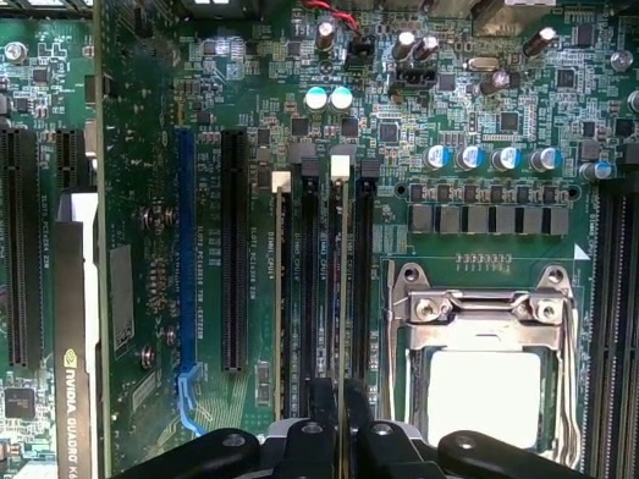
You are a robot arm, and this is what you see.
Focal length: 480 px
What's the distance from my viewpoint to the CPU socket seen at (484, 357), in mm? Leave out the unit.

184

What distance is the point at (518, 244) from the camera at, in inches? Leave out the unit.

7.4

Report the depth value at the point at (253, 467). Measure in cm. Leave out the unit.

9.9

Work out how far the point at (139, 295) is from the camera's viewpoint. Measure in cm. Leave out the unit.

13.5

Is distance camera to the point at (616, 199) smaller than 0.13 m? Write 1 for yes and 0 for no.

0

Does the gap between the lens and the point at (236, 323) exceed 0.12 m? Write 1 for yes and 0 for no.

1

